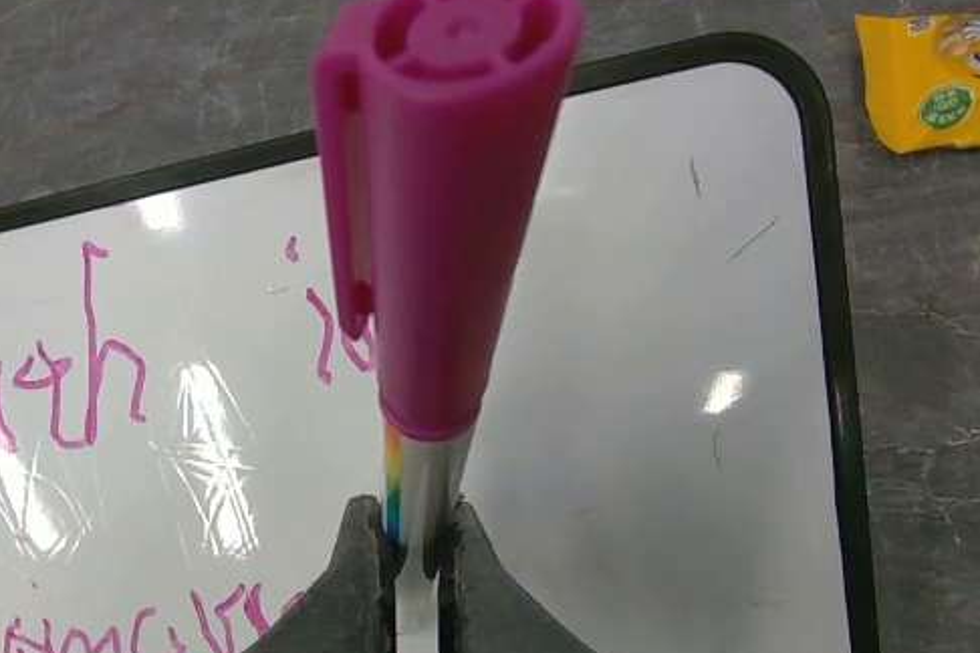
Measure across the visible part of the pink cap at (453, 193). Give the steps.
Actual size ≈ 1.5 cm
Endpoints: (321, 158), (529, 214)
Size in the image = √((529 − 321)² + (214 − 158)²) = 215 px
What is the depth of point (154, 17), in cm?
46.0
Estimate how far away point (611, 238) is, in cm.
16.6
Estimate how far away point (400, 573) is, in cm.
13.7
